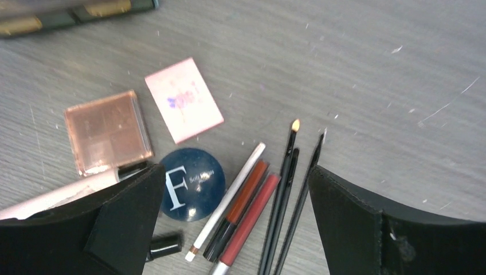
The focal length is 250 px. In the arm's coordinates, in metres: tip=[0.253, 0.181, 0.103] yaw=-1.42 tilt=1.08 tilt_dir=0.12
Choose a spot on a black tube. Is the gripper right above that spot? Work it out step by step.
Black tube: pixel (163, 245)
Spot straight below the gripper: (231, 179)
Error right in the image ≈ -0.059 m
Error up in the image ≈ -0.058 m
Image right, in the arm's axes = (cos(yaw), sin(yaw)) = (cos(-1.42), sin(-1.42)) = (0.150, -0.989)
Image up, in the arm's axes = (-sin(yaw), cos(yaw)) = (0.989, 0.150)
Move = error right × image right + error up × image up = -0.059 × (0.150, -0.989) + (-0.058) × (0.989, 0.150) = (-0.066, 0.050) m
Goal = tip + move = (0.253, 0.181) + (-0.066, 0.050) = (0.187, 0.231) m
Distance to move = √((-0.066)² + 0.050²) = 0.083 m
Lined up (within 0.02 m)? 0.083 ≥ 0.02, so no
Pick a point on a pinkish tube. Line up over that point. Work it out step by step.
Pinkish tube: pixel (57, 196)
Spot straight below the gripper: (231, 179)
Error right in the image ≈ -0.148 m
Error up in the image ≈ -0.016 m
Image right, in the arm's axes = (cos(yaw), sin(yaw)) = (cos(-1.42), sin(-1.42)) = (0.150, -0.989)
Image up, in the arm's axes = (-sin(yaw), cos(yaw)) = (0.989, 0.150)
Move = error right × image right + error up × image up = -0.148 × (0.150, -0.989) + (-0.016) × (0.989, 0.150) = (-0.038, 0.144) m
Goal = tip + move = (0.253, 0.181) + (-0.038, 0.144) = (0.215, 0.325) m
Distance to move = √((-0.038)² + 0.144²) = 0.149 m
Lined up to begin with (within 0.02 m)? 0.149 ≥ 0.02, so no
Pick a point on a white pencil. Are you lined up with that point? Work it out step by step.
White pencil: pixel (226, 200)
Spot straight below the gripper: (231, 179)
Error right in the image ≈ -0.005 m
Error up in the image ≈ -0.020 m
Image right, in the arm's axes = (cos(yaw), sin(yaw)) = (cos(-1.42), sin(-1.42)) = (0.150, -0.989)
Image up, in the arm's axes = (-sin(yaw), cos(yaw)) = (0.989, 0.150)
Move = error right × image right + error up × image up = -0.005 × (0.150, -0.989) + (-0.020) × (0.989, 0.150) = (-0.021, 0.002) m
Goal = tip + move = (0.253, 0.181) + (-0.021, 0.002) = (0.232, 0.183) m
Distance to move = √((-0.021)² + 0.002²) = 0.021 m
Lined up (within 0.02 m)? 0.021 ≥ 0.02, so no
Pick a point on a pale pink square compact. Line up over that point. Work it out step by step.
Pale pink square compact: pixel (183, 98)
Spot straight below the gripper: (231, 179)
Error right in the image ≈ -0.047 m
Error up in the image ≈ 0.077 m
Image right, in the arm's axes = (cos(yaw), sin(yaw)) = (cos(-1.42), sin(-1.42)) = (0.150, -0.989)
Image up, in the arm's axes = (-sin(yaw), cos(yaw)) = (0.989, 0.150)
Move = error right × image right + error up × image up = -0.047 × (0.150, -0.989) + 0.077 × (0.989, 0.150) = (0.069, 0.058) m
Goal = tip + move = (0.253, 0.181) + (0.069, 0.058) = (0.322, 0.239) m
Distance to move = √(0.069² + 0.058²) = 0.090 m
Lined up to begin with (within 0.02 m)? 0.090 ≥ 0.02, so no
